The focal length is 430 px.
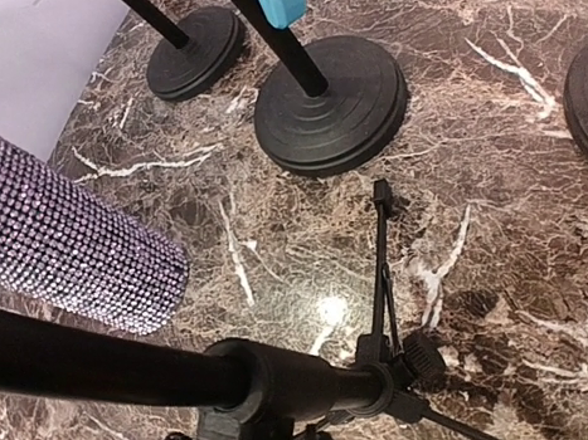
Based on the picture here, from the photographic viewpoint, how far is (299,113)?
28.2 cm

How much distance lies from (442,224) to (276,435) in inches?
7.01

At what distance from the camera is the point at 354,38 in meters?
0.292

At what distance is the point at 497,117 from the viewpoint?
0.238m

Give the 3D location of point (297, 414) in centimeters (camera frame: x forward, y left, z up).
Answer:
(8.9, -0.2, -4.3)

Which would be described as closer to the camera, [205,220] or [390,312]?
[390,312]

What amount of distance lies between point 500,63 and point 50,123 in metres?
0.538

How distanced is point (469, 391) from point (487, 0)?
10.31 inches

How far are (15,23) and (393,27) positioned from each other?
0.470 meters

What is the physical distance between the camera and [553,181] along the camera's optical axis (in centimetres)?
21.0

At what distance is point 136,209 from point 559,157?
12.72 inches

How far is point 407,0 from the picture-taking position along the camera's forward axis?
0.302 metres

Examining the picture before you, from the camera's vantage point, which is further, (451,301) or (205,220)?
(205,220)

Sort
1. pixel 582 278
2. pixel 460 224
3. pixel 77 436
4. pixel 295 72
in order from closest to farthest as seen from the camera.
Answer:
pixel 582 278, pixel 460 224, pixel 295 72, pixel 77 436

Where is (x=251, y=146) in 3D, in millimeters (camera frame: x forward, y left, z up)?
(320, 32, 55)

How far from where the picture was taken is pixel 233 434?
77 millimetres

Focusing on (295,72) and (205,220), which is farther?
(205,220)

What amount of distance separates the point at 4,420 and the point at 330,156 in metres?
0.423

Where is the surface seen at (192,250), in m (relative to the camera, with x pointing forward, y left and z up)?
(0.309, 0.074, -0.023)

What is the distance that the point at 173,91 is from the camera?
37.2 cm

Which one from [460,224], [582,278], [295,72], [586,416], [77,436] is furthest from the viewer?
[77,436]

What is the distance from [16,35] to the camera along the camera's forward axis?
44.7 cm

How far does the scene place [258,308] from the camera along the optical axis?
0.877 ft
